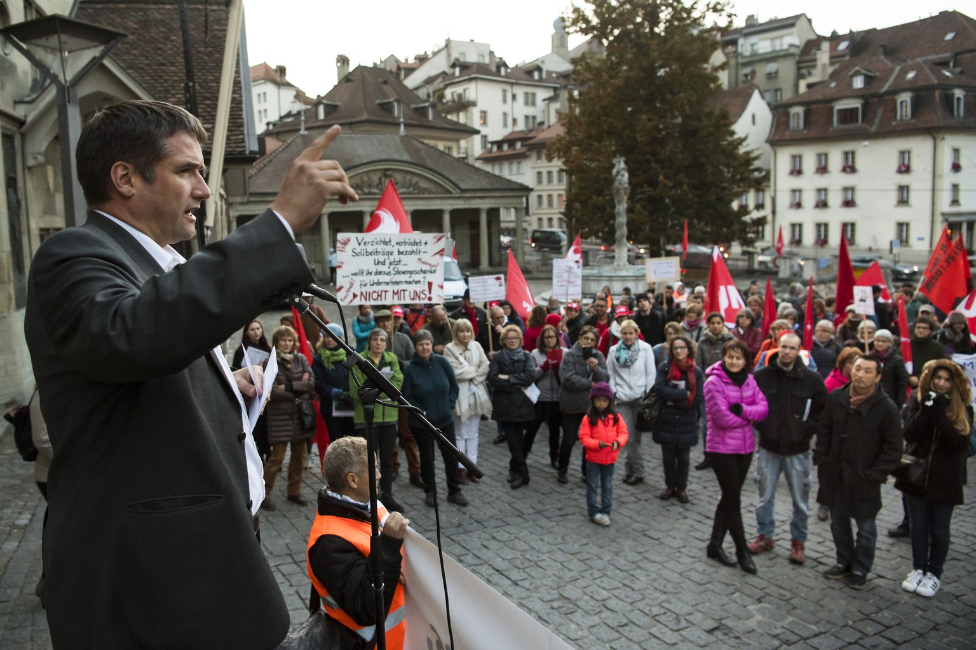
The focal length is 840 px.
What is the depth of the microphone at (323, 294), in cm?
221.7
